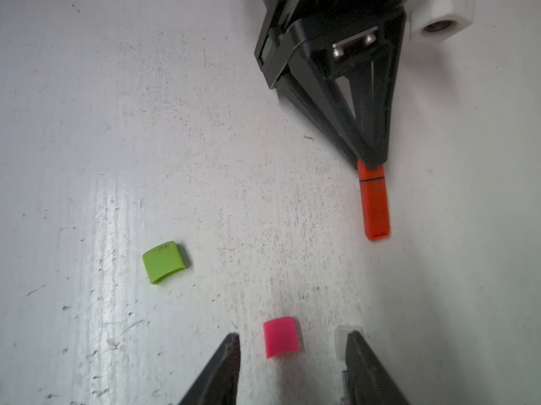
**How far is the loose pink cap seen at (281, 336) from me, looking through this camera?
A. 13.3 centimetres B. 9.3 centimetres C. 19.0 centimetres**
A. 13.3 centimetres

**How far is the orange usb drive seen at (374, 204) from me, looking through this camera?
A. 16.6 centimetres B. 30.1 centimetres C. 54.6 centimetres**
A. 16.6 centimetres

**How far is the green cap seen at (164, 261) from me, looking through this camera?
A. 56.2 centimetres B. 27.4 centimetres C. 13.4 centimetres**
C. 13.4 centimetres

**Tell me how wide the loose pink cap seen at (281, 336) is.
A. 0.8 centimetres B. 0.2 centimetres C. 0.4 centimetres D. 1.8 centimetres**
D. 1.8 centimetres

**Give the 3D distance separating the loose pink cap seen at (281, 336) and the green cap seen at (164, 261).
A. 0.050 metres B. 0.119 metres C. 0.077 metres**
C. 0.077 metres

